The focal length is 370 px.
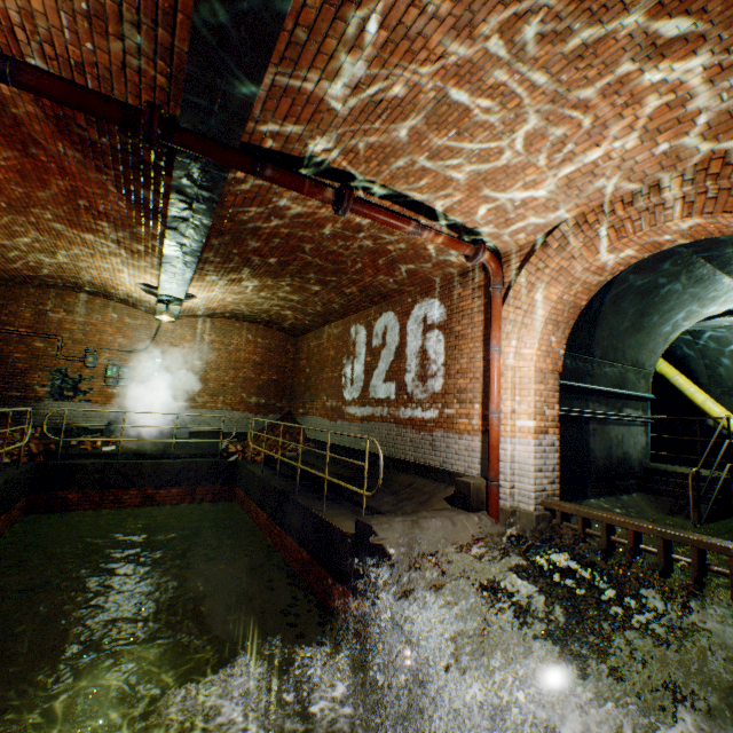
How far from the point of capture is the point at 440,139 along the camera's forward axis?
4.17 m

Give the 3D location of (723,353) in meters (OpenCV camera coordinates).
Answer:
(10.46, -0.39, 10.74)

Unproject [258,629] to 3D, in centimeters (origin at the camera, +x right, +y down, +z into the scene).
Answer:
(-233, 565, 788)

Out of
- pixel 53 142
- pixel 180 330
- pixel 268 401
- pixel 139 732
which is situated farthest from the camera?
pixel 268 401

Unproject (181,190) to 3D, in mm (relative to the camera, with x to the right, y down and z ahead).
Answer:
(-2348, -2232, 4652)

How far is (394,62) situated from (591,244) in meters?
3.44

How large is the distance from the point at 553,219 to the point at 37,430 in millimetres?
13699

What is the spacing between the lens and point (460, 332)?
6.83 meters

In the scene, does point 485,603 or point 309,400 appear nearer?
point 485,603

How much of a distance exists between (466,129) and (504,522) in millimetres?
5121

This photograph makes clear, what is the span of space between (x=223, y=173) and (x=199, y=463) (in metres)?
8.62

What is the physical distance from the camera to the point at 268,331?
1420 centimetres

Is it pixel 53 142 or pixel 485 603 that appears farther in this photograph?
pixel 53 142

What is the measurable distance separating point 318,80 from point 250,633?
1022cm

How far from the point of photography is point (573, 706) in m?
2.74

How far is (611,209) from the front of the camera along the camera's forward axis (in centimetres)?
464

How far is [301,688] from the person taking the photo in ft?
19.0

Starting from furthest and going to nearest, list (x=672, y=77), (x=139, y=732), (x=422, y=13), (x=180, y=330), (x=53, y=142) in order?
1. (x=180, y=330)
2. (x=139, y=732)
3. (x=53, y=142)
4. (x=672, y=77)
5. (x=422, y=13)

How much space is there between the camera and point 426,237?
5.19 meters

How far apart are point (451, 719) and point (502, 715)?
2.41 ft

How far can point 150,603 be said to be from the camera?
971 centimetres

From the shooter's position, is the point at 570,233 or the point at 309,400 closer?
the point at 570,233

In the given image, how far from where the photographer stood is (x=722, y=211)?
12.5 ft
